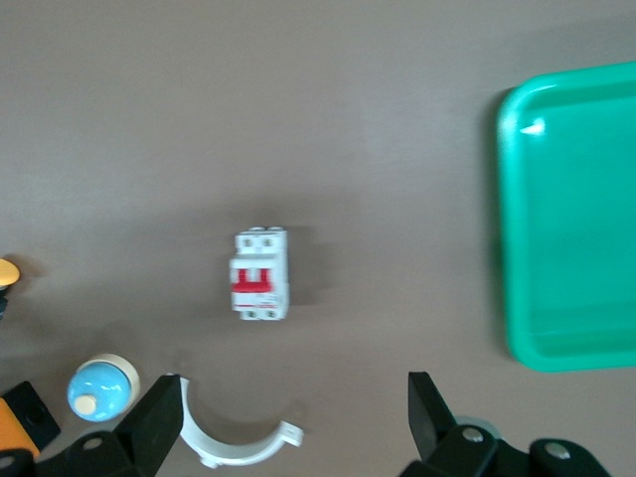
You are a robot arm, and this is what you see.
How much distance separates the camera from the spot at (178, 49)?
347 millimetres
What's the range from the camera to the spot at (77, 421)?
421 millimetres
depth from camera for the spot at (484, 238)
365 millimetres
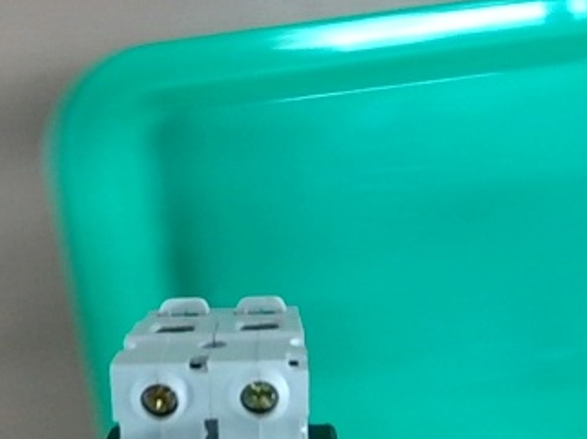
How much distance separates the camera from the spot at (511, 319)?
272 millimetres
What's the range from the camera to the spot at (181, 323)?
158 millimetres
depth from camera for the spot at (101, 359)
246 millimetres
